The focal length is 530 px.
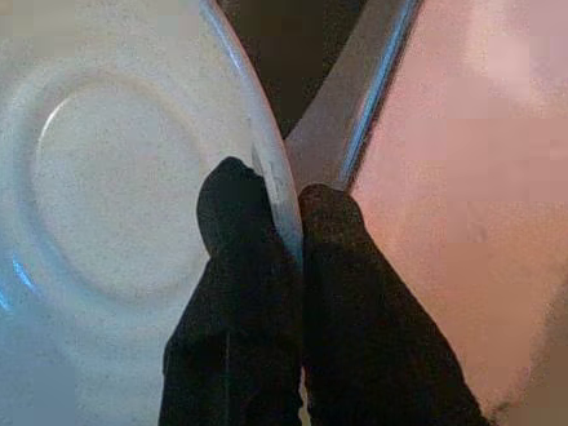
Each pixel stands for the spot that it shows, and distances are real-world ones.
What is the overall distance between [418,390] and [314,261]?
0.021 meters

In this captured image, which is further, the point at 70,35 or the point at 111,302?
the point at 111,302

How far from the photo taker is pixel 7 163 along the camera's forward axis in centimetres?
15.5

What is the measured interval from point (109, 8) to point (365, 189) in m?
0.083

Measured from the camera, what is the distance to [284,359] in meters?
0.064

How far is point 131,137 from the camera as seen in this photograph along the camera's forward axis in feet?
0.450

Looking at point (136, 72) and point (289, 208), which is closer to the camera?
point (289, 208)

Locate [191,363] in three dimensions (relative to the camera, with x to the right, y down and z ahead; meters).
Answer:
(-0.011, 0.018, 0.064)

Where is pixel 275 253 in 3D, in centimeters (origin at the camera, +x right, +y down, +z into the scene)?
(-0.1, 0.6, 7.2)

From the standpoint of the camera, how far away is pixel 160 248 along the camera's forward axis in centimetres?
14.2

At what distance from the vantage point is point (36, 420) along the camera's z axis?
0.501ft

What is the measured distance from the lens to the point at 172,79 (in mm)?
120

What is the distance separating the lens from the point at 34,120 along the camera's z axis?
0.486 feet

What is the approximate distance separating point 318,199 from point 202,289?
25 millimetres

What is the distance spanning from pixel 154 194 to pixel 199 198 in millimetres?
53

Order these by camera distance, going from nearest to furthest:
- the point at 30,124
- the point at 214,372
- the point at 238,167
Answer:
the point at 214,372 → the point at 238,167 → the point at 30,124

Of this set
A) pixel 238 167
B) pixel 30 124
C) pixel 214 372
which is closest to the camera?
pixel 214 372

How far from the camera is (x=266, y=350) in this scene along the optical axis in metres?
0.064

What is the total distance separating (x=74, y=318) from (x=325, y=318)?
113 millimetres

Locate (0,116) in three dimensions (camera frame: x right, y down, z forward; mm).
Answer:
(-85, -29, 148)

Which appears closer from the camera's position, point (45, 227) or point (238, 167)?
point (238, 167)

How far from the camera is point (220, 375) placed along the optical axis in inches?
2.46

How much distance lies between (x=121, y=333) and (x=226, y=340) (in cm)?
9.7
